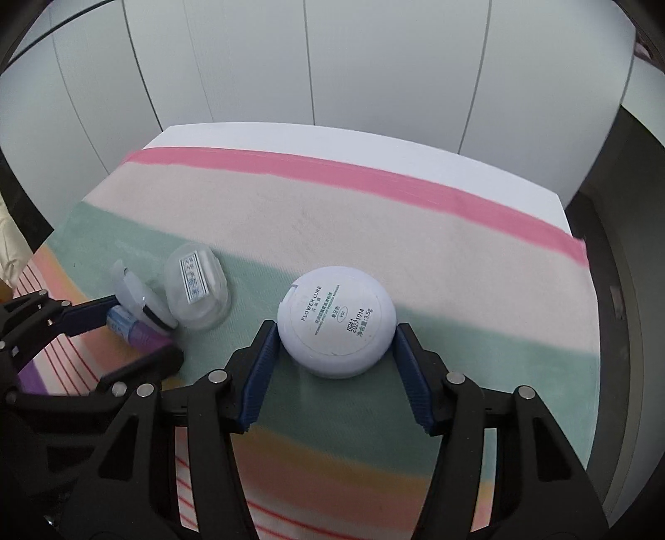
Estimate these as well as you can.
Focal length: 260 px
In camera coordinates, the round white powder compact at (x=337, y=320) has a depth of 10.4 cm.
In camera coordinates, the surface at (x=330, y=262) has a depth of 14.7 cm.
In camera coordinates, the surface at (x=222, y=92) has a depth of 72.3 cm.
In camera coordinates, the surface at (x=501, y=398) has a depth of 6.0 cm.
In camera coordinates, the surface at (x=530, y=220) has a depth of 16.4 cm.
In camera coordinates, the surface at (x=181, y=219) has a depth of 17.3 cm.
